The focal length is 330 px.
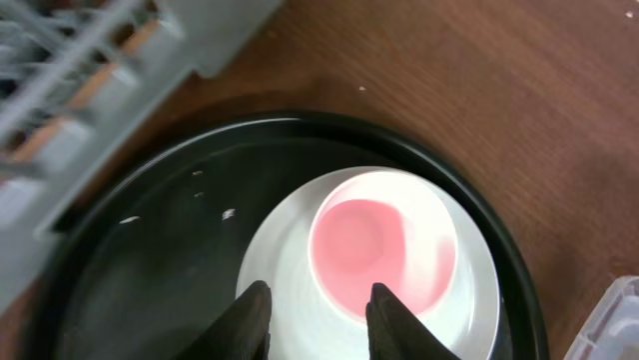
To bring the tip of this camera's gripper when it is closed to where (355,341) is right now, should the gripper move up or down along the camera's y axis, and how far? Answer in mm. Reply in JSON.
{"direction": "down", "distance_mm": 86}

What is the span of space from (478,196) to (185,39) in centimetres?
23.5

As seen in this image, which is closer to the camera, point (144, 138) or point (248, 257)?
point (248, 257)

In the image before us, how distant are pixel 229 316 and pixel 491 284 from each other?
0.237 metres

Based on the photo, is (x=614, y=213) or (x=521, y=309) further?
(x=614, y=213)

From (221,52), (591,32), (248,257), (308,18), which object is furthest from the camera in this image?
(591,32)

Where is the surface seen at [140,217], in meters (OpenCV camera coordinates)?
(-0.131, 0.028, 0.239)

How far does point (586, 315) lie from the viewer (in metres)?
0.267

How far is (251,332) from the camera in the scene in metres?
0.074

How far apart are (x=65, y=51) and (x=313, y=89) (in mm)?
165

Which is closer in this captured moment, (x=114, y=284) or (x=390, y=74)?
(x=114, y=284)

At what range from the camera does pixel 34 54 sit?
24.0cm

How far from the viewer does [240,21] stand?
24.4 cm

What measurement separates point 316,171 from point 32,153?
0.174 m

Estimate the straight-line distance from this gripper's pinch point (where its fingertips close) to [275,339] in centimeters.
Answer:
16.5

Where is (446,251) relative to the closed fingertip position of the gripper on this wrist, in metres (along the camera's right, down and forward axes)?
(0.065, 0.001, 0.067)

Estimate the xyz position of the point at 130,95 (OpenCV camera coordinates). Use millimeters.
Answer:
(-114, -51, 197)

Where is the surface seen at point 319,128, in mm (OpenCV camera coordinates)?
(2, -39, 251)

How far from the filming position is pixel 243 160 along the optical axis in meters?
0.252

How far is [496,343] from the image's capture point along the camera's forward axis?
250mm

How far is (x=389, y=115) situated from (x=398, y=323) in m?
0.225

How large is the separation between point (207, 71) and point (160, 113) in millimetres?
49

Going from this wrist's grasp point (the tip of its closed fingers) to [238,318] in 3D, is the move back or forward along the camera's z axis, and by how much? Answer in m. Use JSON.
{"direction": "back", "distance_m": 0.026}

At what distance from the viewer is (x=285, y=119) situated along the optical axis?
24.5 centimetres

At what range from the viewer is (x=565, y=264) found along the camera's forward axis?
0.271 m

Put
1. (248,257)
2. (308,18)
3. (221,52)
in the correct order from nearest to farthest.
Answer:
(248,257) < (221,52) < (308,18)

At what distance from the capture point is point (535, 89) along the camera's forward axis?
29.1 centimetres
